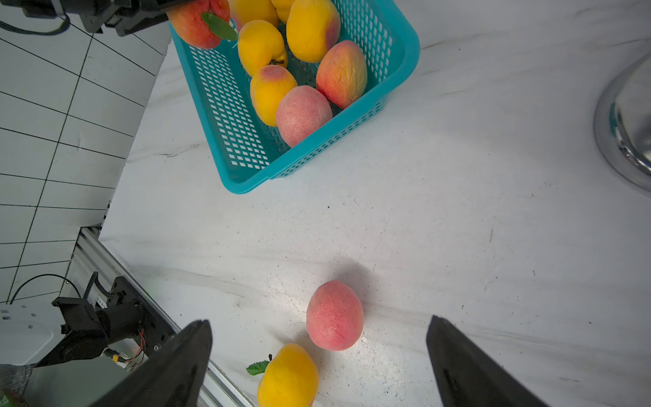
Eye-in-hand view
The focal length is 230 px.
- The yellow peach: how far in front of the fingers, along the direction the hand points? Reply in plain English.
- Moving straight along its axis, the tool tip reaches the level of the yellow peach after 9.7 cm.
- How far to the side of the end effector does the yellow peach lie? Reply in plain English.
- Taken left-right from the claw, the yellow peach is located 3.6 cm to the left.
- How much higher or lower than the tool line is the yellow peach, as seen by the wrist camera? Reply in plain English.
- Measured in the wrist cam image, the yellow peach's vertical distance from the end effector's aim line is 21.2 cm down.
